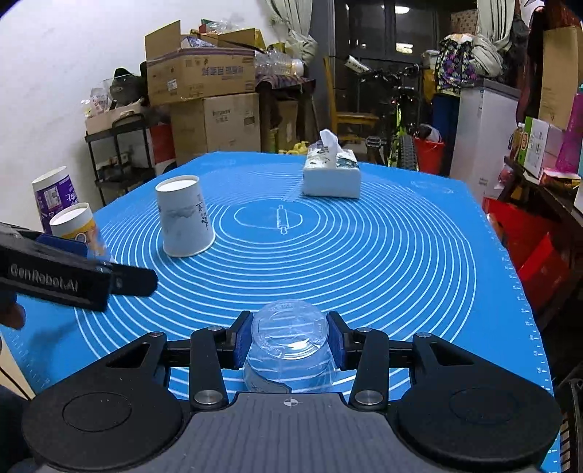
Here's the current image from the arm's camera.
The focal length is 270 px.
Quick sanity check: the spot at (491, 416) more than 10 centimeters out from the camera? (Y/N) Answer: N
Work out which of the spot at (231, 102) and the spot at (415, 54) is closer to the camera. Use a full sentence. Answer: Between the spot at (231, 102) and the spot at (415, 54), the one more in the foreground is the spot at (231, 102).
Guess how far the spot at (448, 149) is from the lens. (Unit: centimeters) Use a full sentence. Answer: The z-distance from the camera to the spot at (448, 149) is 175.6 centimeters.
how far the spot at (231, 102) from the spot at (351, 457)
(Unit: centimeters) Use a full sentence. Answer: The straight-line distance between the spot at (231, 102) and the spot at (351, 457) is 132.0 centimeters.
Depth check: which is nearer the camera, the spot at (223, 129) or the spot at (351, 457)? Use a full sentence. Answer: Comparing the spot at (223, 129) and the spot at (351, 457), the smaller distance from the camera belongs to the spot at (351, 457).
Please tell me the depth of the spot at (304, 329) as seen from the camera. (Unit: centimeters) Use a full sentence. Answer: The camera sees the spot at (304, 329) at a depth of 12.9 centimeters.
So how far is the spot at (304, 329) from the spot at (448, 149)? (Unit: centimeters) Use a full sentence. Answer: The actual distance between the spot at (304, 329) and the spot at (448, 149) is close to 221.4 centimeters.
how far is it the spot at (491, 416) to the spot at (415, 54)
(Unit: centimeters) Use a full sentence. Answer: The 3D distance between the spot at (491, 416) and the spot at (415, 54) comes to 340.7 centimeters.
